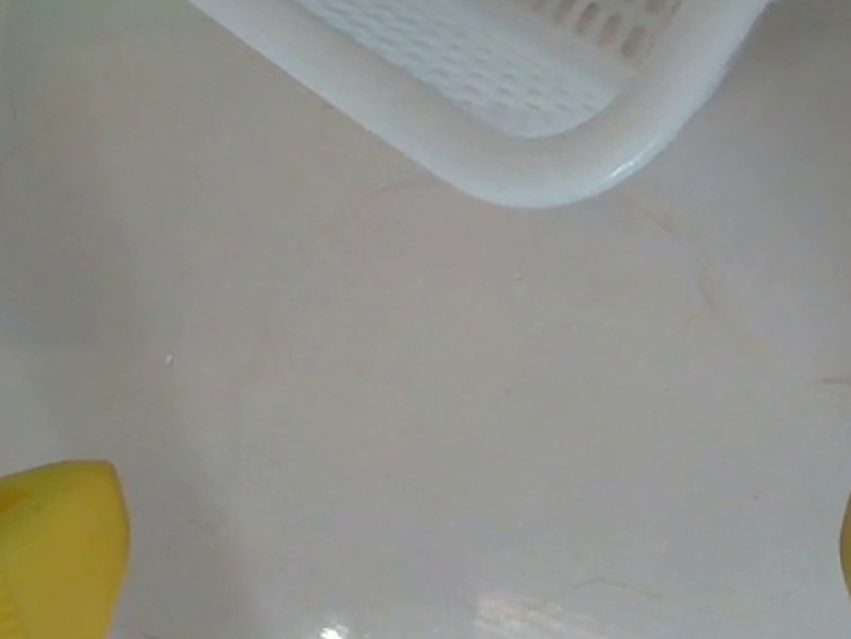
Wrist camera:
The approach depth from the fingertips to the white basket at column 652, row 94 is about 0.080 m.
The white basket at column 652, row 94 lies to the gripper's right.
